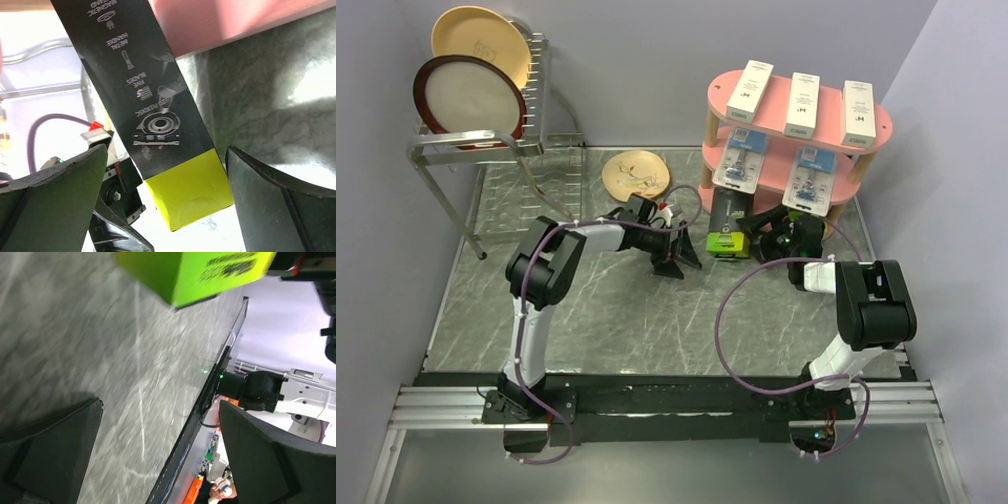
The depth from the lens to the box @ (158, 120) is 13.5 cm.
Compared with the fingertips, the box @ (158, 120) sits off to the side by 0.4 cm left.
